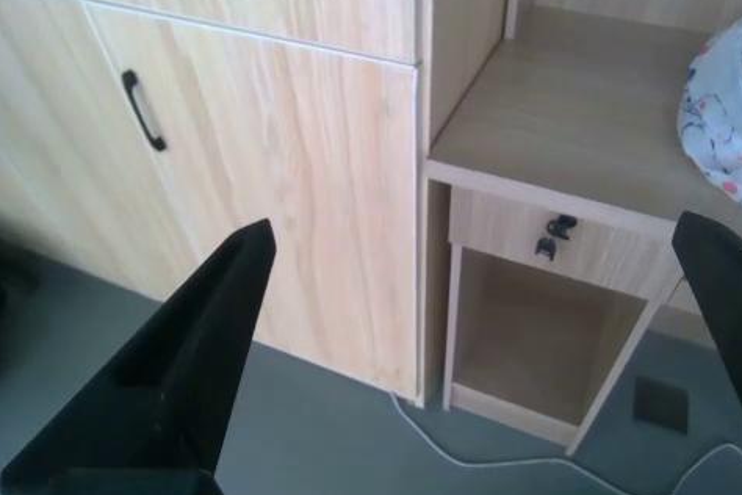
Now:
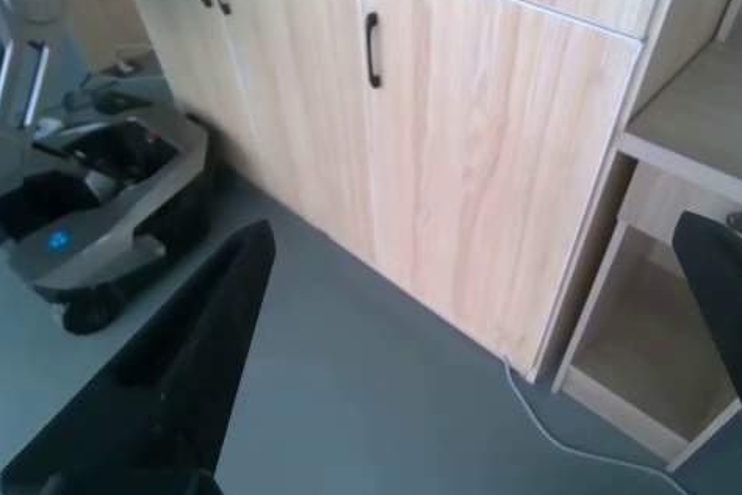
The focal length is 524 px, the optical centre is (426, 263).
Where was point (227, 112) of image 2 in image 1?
[7, 197]
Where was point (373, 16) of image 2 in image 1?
[129, 74]
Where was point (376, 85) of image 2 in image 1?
[161, 147]
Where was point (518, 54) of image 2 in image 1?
[298, 95]
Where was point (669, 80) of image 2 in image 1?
[465, 92]
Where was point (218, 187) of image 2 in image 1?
[33, 283]
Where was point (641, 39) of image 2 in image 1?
[414, 65]
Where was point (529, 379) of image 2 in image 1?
[419, 404]
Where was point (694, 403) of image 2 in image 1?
[574, 386]
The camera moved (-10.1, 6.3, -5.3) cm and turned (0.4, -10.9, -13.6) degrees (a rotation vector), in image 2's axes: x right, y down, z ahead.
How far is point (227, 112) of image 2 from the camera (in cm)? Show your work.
Same point in image 1: (7, 197)
Lens distortion: small
With the camera's turn undone = (7, 197) rotated by (-0.4, 10.9, 13.6) degrees = (173, 133)
Parallax in x = 173 - 227 = -54 px
Pixels from centre = 173 - 426 = -253 px
Depth = (focal length * move right - pixels from centre * move ahead) / parallax = (524 * (-10.1) - (-253) * (-5.3)) / (-54) = (-5292.4 - 1340.9) / (-54) = -6633.3 / (-54) = 122.8 cm
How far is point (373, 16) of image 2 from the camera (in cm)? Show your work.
Same point in image 1: (129, 74)
Lens distortion: small
With the camera's turn undone = (129, 74) rotated by (-0.4, 10.9, 13.6) degrees = (295, 44)
Parallax in x = 295 - 373 = -78 px
Pixels from centre = 295 - 426 = -131 px
Depth = (focal length * move right - pixels from centre * move ahead) / parallax = (524 * (-10.1) - (-131) * (-5.3)) / (-78) = (-5292.4 - 694.3) / (-78) = -5986.7 / (-78) = 76.8 cm
